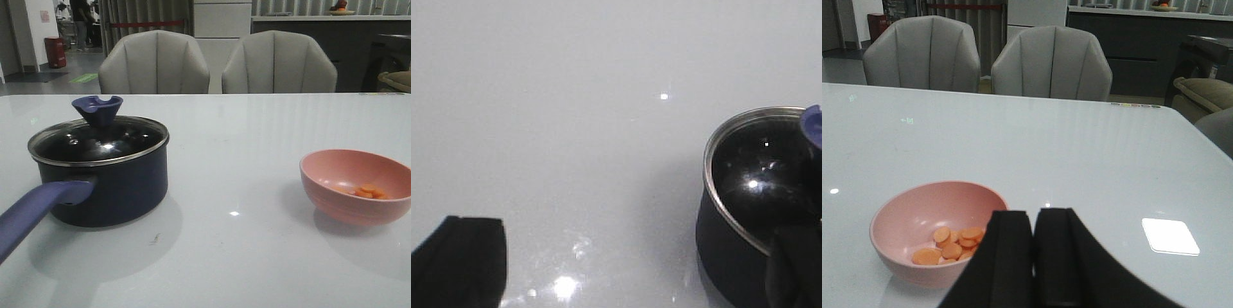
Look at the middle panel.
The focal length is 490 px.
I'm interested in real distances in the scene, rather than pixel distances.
**Question:** Any idea how far the spot at pixel <720, 197> is from the spot at pixel <516, 245>? Round it.
**Answer:** About 0.18m, straight-line.

**Question:** Depth-wise, the spot at pixel <516, 245> or the spot at pixel <802, 116>: which comes first?
**Answer:** Going with the spot at pixel <802, 116>.

**Question:** Quick one: depth of the spot at pixel <510, 185>? Round it.
**Answer:** Roughly 0.46m.

**Question:** Which of these is closer to the viewer: the spot at pixel <527, 282> or the spot at pixel <421, 50>?
**Answer:** The closer one is the spot at pixel <527, 282>.

